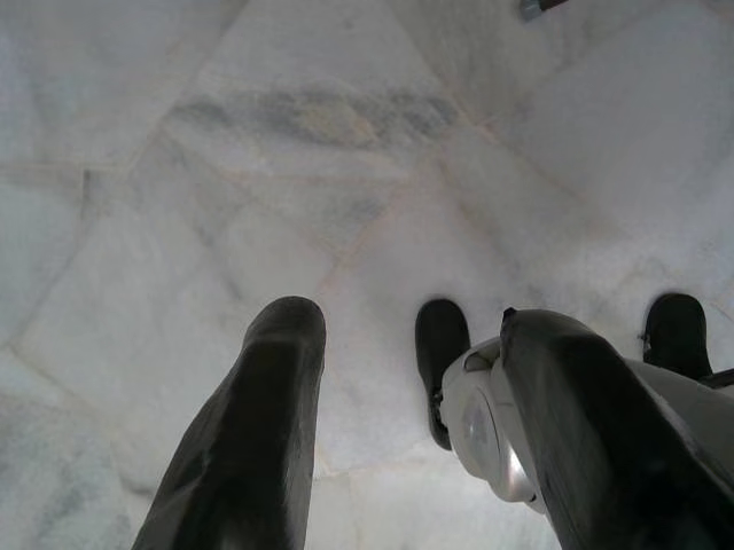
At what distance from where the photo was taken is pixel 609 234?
2.046 feet

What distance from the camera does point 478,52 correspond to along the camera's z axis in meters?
0.63

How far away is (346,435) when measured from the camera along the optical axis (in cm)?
64.7

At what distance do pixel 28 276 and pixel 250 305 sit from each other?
331 mm

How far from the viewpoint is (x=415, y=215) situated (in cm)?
63.6

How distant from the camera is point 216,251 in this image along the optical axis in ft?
2.14

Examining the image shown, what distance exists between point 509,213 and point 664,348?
0.866 ft

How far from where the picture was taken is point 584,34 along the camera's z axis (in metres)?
0.62

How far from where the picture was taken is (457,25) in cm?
62.8

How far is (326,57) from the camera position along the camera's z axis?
637 mm

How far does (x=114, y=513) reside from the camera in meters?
0.67

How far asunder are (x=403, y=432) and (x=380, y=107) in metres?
0.45

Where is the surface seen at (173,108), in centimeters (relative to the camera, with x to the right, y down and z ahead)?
(-27.7, -23.1, 65.1)

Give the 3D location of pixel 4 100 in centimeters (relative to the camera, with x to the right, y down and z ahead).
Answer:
(-52.7, -24.8, 66.8)

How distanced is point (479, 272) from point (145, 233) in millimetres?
471

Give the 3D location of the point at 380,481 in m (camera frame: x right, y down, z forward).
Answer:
(0.012, 0.290, 0.646)

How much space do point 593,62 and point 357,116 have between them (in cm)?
32.3

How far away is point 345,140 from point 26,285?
19.90 inches
